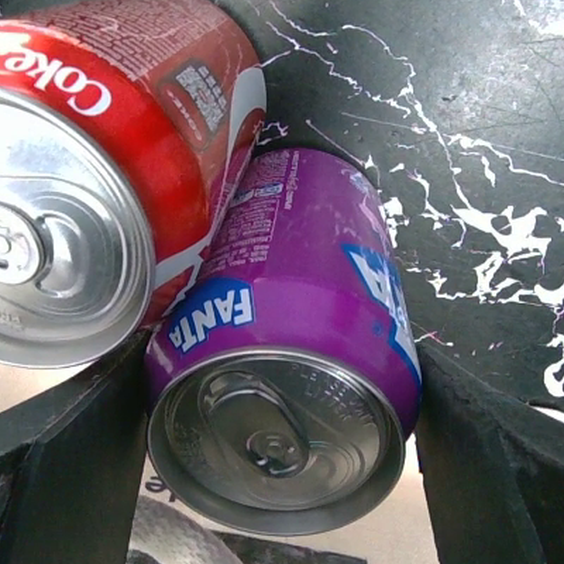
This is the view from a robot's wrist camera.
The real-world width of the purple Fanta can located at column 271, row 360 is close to 5.7 cm.
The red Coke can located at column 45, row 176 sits 8.8 cm from the camera.
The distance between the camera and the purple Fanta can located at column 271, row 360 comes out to 10.3 cm.
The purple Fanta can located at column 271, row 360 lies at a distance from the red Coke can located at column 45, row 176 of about 5.0 cm.
